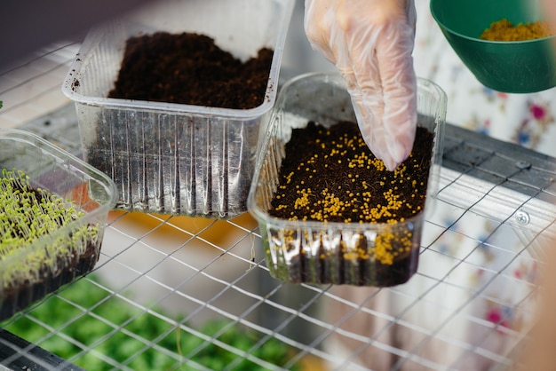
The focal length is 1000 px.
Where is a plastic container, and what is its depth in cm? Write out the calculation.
Location: (329, 237)
Edge pixels: (333, 75), (337, 283)
Size in the image = √((337 − 333)² + (283 − 75)²) = 208 px
Real size ≈ 12.5 cm
Distance from the camera = focal length × real size / size in the image = 1000 × 12.5 / 208 = 60.1 cm
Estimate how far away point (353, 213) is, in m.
0.614
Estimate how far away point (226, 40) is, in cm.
77.2
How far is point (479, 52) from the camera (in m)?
0.649
